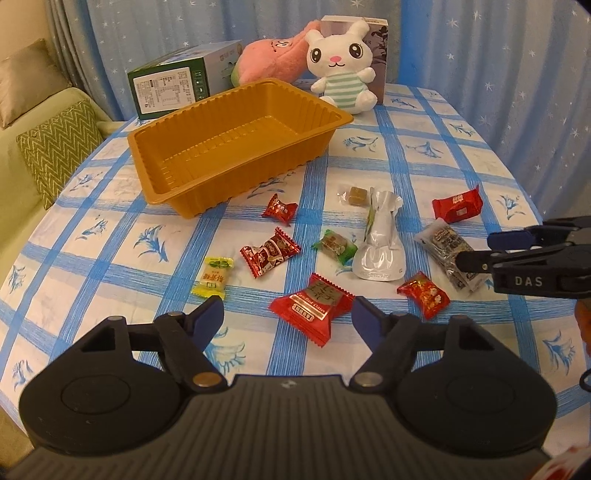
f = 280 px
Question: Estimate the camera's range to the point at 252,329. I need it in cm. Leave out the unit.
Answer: 22.7

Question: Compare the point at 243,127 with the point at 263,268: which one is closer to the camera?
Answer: point at 263,268

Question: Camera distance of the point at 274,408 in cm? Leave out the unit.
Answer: 5.1

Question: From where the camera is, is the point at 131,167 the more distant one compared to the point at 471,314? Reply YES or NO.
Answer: YES

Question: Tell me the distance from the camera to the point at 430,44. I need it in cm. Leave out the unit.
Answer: 54.7

